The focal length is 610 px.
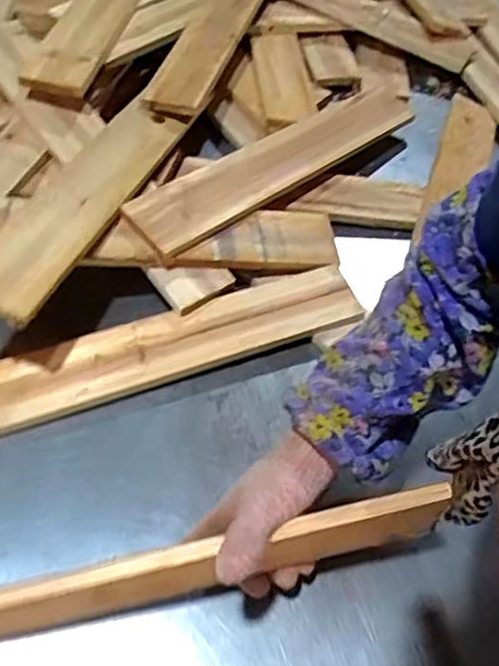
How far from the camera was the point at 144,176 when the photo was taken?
71.6 cm

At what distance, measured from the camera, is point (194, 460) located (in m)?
0.61

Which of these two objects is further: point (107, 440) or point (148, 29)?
point (148, 29)

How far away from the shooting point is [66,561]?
21.33 inches

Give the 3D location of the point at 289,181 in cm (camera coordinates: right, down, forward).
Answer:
(5.1, -19.3, 77.1)

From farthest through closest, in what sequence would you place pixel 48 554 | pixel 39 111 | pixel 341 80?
pixel 341 80, pixel 39 111, pixel 48 554

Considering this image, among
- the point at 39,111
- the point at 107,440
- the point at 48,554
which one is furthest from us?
the point at 39,111

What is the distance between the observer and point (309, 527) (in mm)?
461

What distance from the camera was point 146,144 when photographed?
2.449 ft

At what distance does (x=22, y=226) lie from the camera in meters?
0.61

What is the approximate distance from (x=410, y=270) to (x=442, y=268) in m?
0.03

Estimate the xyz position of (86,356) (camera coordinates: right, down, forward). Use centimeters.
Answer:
(-17.4, 2.6, 65.2)

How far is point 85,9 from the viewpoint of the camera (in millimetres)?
804

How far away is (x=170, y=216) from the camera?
68.8cm

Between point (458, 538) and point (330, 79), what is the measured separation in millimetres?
716

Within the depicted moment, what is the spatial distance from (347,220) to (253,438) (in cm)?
32.8

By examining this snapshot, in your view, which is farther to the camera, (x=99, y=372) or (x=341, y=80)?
(x=341, y=80)

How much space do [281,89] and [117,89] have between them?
9.46 inches

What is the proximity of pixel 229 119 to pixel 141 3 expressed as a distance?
0.21 meters

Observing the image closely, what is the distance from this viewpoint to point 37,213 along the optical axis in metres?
0.63

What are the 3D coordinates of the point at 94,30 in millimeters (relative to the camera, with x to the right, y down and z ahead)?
(-202, -394, 792)

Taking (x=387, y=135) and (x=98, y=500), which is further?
(x=387, y=135)

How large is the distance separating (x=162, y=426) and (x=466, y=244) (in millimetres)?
358
